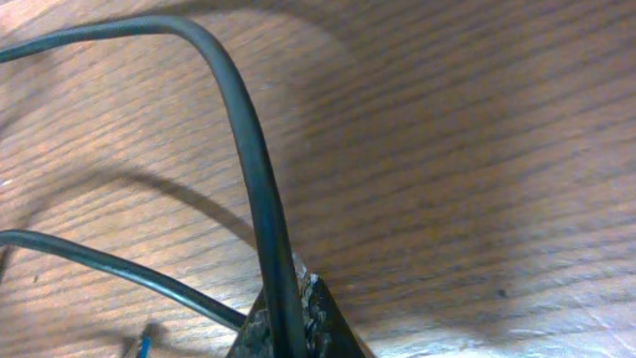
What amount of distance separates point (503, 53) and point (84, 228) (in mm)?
139

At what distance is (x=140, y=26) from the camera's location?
124 millimetres

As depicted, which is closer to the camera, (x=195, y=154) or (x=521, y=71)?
(x=521, y=71)

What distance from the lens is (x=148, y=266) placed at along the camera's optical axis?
12.9 cm

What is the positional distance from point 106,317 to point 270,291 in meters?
0.093

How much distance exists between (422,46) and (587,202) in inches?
2.14

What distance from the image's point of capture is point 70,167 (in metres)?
0.134

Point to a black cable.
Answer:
[247,135]

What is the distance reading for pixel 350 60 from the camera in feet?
0.363

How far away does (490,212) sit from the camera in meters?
0.104

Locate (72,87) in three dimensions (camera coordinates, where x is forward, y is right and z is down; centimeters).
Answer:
(13.3, -8.6, -3.2)

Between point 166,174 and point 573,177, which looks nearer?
point 573,177

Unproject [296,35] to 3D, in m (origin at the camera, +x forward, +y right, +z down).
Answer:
(0.114, -0.006, -0.041)

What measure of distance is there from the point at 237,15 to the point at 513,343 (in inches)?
4.58

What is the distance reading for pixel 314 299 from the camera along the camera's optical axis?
0.084 meters

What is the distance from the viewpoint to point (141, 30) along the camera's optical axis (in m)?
0.124

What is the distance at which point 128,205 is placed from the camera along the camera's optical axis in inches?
5.09
